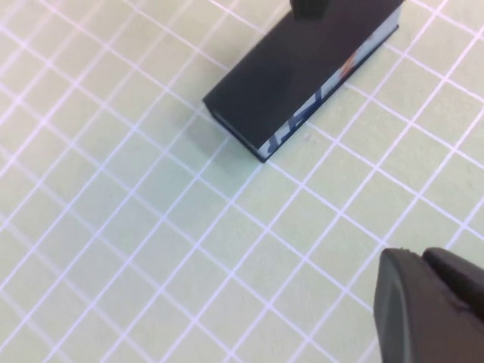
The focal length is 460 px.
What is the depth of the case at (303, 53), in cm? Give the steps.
Actual size ≈ 7.2 cm
Edges: (275, 26), (337, 87)
Size in pixels = √((337 - 275)² + (87 - 26)²) = 87 px
Distance from the camera = focal length × actual size / size in pixels = 460 × 7.2 / 87 = 38.1 cm
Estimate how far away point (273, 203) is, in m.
0.381
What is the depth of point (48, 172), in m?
0.437
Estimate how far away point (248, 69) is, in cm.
36.5
